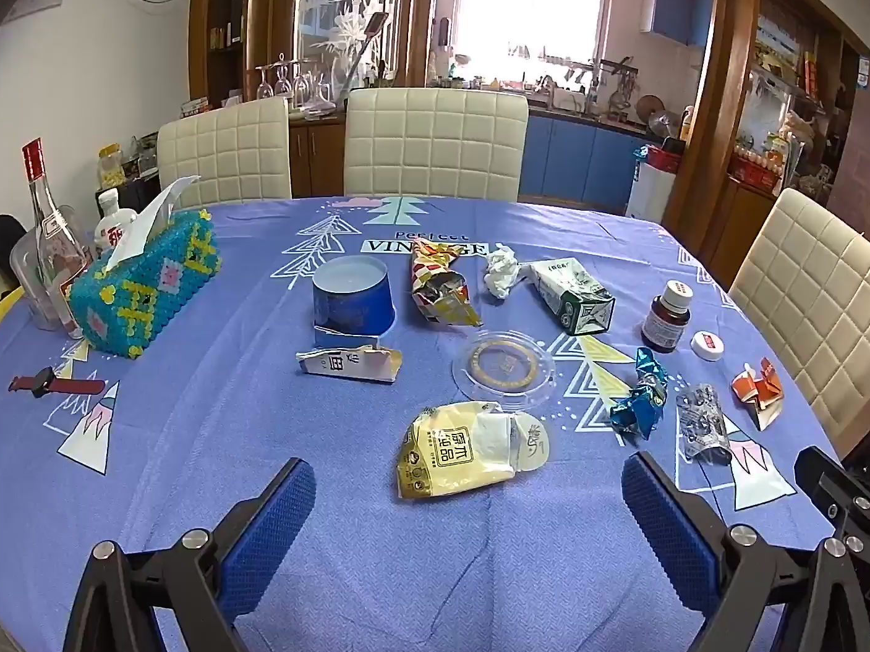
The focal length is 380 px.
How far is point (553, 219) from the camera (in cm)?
62.3
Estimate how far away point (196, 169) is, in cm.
70.8
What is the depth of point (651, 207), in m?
1.96
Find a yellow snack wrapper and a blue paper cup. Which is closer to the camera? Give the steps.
Yellow snack wrapper: at (468, 452), depth ≈ 23.3 cm
Blue paper cup: at (352, 295), depth ≈ 31.7 cm
Compare the depths: 23.3 < 31.7
Answer: yellow snack wrapper
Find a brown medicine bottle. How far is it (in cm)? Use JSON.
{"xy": [667, 316], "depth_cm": 34.7}
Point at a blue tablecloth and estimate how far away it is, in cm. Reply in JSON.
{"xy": [406, 578], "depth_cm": 19.2}
